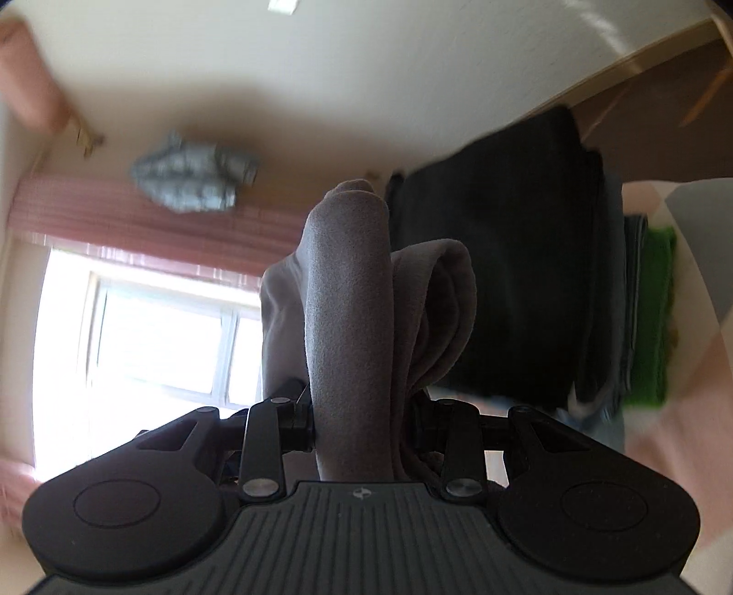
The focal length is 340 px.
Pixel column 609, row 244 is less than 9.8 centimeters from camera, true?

nope

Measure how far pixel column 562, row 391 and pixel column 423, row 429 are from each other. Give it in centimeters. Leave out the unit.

12.9

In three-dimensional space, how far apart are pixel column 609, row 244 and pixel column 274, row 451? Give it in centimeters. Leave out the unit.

26.0

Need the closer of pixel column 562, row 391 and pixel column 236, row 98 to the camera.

pixel column 562, row 391

